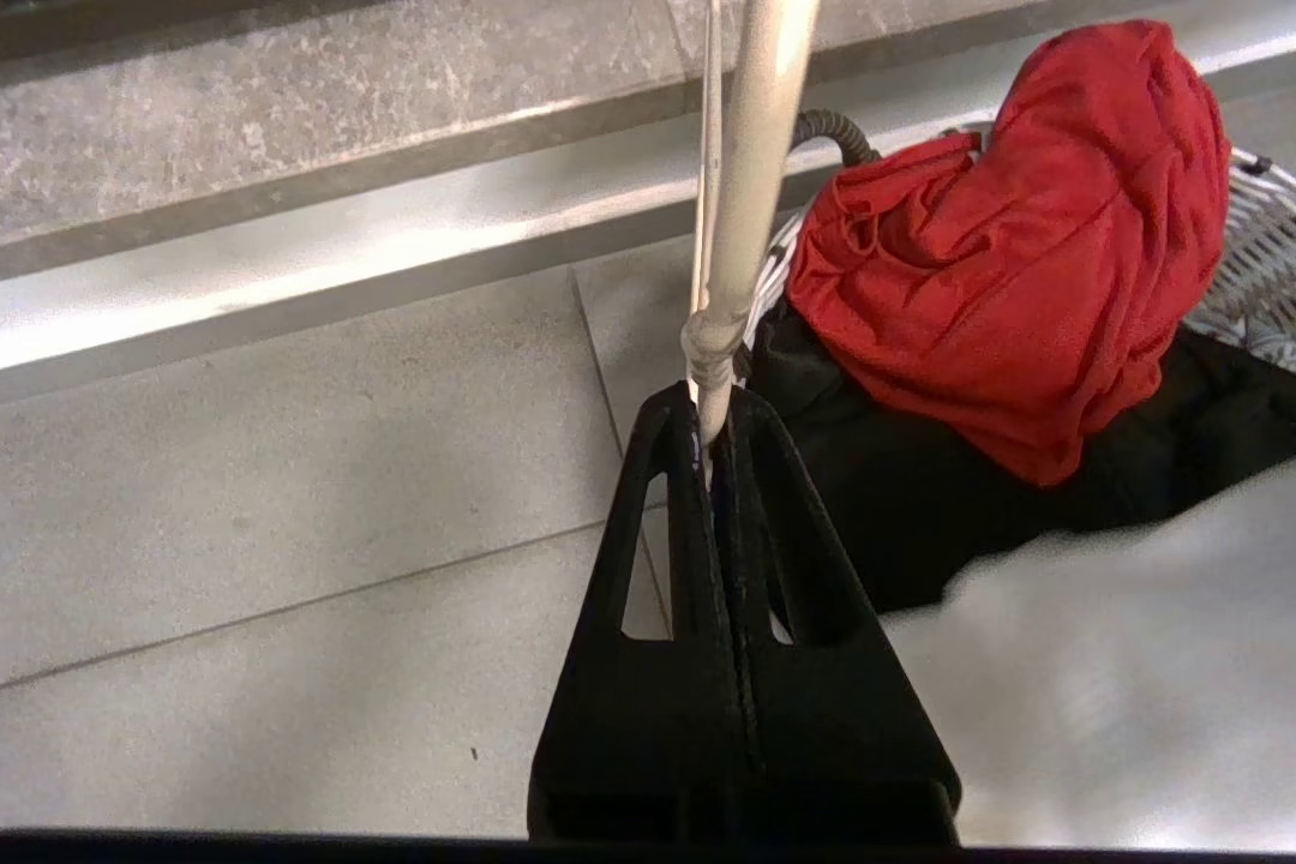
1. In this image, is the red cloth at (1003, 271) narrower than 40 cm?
yes
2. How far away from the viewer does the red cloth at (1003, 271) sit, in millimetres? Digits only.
349
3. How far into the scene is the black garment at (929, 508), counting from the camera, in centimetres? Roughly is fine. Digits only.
38
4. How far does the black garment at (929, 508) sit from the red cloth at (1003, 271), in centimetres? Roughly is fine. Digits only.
12
